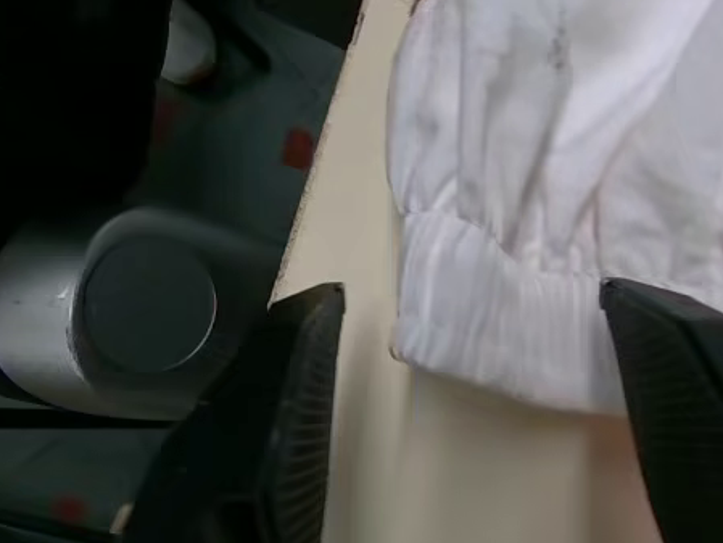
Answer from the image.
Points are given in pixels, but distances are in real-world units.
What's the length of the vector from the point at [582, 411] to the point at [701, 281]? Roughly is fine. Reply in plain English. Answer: About 0.03 metres.
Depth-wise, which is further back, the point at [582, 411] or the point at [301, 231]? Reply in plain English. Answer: I'd go with the point at [301, 231].
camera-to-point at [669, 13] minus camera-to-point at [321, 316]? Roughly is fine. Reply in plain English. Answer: 0.03 metres more distance.
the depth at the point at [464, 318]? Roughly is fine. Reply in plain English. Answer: Depth: 0.10 metres.
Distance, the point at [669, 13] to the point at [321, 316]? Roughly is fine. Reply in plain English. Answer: That's roughly 0.09 metres.
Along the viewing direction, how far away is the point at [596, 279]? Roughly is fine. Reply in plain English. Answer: About 0.10 metres from the camera.
